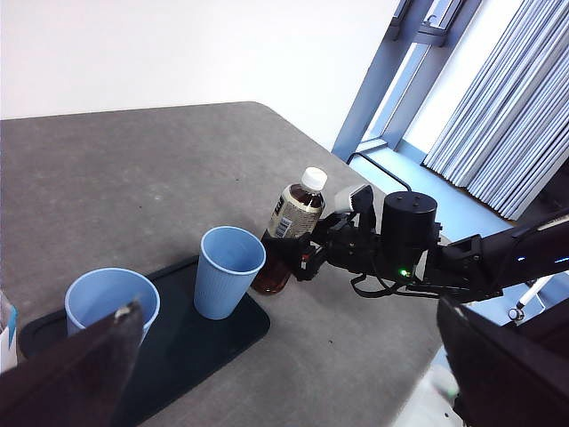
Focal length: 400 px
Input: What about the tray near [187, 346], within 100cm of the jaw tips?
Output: Yep.
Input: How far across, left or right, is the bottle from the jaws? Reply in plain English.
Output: 0.9cm to the right, roughly.
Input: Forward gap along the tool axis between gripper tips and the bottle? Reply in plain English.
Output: Close to 39.5cm.
